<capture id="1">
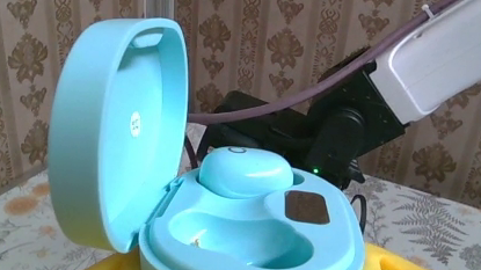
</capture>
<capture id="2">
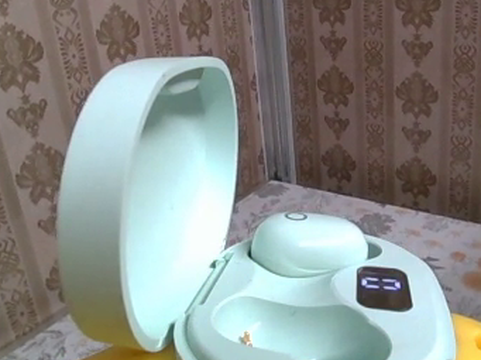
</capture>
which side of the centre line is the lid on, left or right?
left
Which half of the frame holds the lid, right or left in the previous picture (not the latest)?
left
